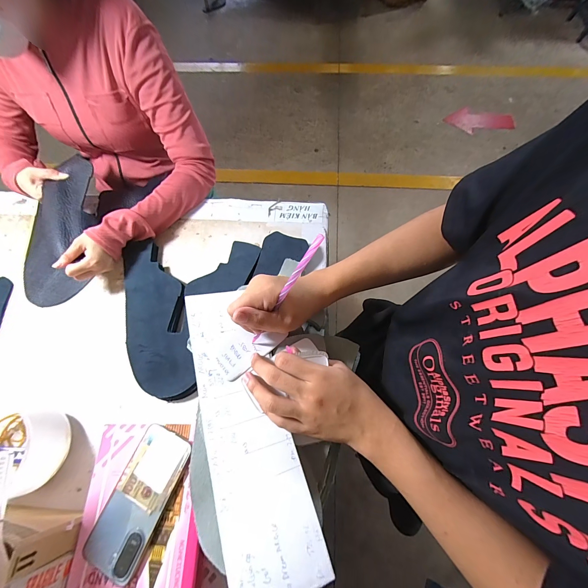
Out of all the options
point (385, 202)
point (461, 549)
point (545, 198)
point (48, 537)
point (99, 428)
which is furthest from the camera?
point (385, 202)

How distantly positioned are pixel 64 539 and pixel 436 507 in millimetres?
454

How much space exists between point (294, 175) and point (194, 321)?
5.647ft

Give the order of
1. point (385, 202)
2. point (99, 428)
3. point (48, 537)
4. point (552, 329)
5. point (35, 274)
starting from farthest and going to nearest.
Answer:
point (385, 202) → point (35, 274) → point (99, 428) → point (48, 537) → point (552, 329)

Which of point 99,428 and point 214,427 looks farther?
point 99,428

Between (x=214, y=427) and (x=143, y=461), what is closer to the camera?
(x=214, y=427)

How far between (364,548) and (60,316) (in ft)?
4.18

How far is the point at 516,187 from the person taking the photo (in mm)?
270

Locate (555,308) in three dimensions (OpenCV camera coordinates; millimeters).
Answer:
(178, 10, 191)

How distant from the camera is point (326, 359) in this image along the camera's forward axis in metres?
0.34

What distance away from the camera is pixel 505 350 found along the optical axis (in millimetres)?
223

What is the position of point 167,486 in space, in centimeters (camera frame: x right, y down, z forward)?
(-17.2, 26.1, 38.1)

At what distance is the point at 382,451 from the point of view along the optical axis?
301 mm

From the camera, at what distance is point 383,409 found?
31.6 cm

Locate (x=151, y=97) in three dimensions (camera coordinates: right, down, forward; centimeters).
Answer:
(-27.5, -37.9, 54.2)

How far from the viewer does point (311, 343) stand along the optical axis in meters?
0.38

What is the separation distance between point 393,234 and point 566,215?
0.643 ft

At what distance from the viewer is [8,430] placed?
437 millimetres

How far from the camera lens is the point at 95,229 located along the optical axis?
501 millimetres

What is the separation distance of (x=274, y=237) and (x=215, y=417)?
0.36 meters

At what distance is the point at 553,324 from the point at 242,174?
75.69 inches

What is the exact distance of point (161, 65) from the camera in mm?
526

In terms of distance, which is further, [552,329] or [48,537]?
[48,537]
